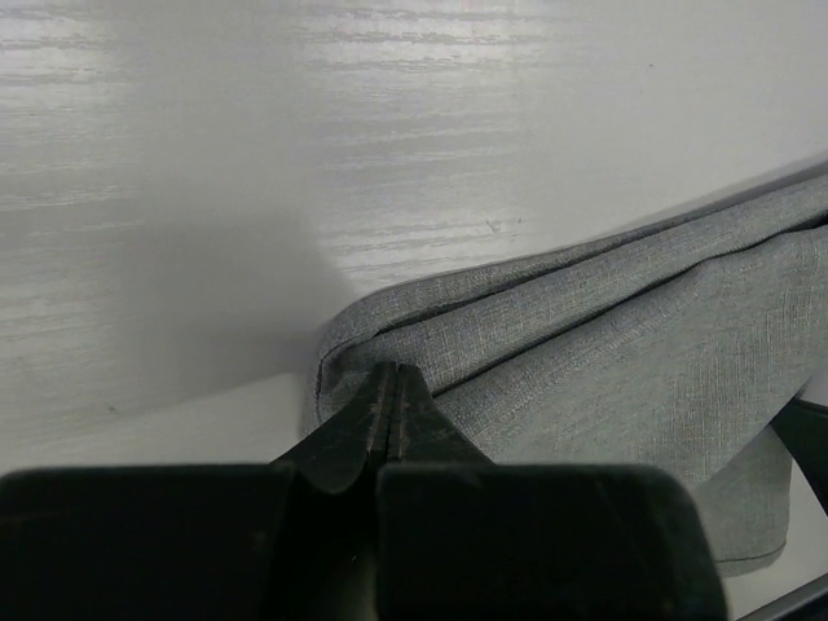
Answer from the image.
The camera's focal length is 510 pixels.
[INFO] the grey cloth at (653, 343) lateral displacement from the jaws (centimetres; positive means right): 9.6
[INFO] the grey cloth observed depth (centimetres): 19.3
